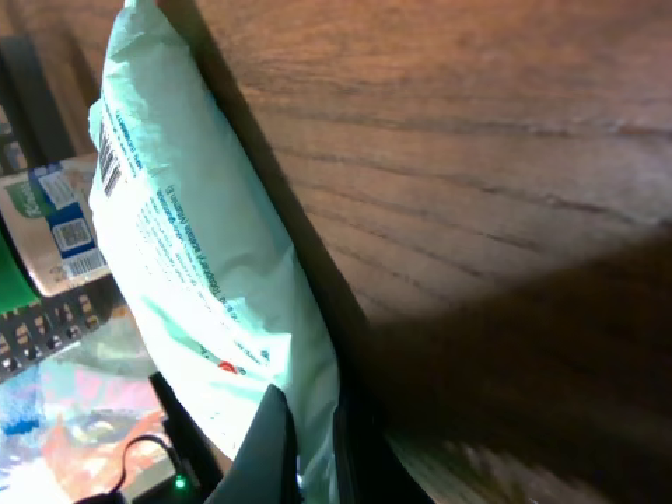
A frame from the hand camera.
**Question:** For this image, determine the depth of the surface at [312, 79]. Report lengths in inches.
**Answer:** 2.4 inches.

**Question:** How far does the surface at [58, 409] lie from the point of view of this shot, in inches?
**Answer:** 36.6 inches.

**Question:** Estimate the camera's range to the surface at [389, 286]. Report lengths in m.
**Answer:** 0.066 meters.

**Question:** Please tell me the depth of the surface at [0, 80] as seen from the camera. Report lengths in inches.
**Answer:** 16.1 inches.

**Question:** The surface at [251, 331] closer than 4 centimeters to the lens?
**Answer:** No.

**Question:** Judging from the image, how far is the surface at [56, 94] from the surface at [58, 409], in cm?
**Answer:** 81.0 centimeters.

